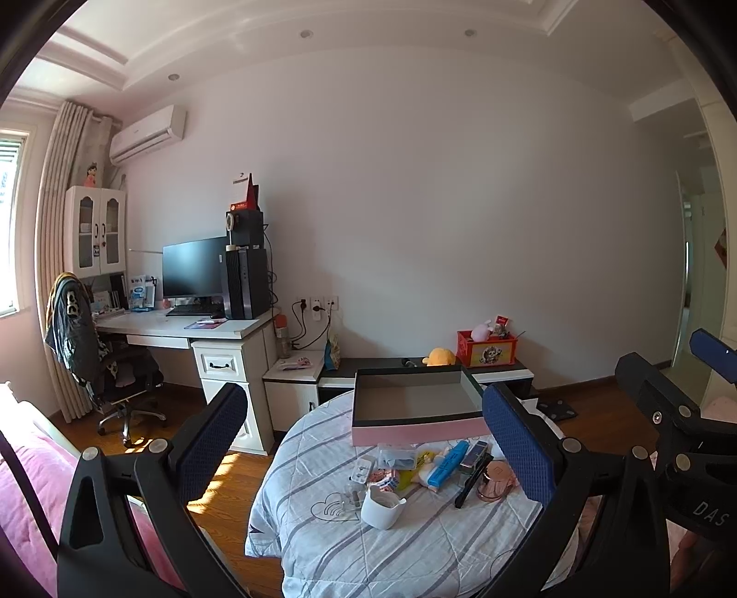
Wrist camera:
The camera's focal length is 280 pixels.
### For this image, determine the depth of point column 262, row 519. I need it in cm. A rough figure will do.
37 centimeters

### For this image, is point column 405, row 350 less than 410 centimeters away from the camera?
Yes

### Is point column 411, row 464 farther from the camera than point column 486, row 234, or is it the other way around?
Point column 486, row 234

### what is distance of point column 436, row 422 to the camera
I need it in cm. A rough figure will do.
48 centimeters

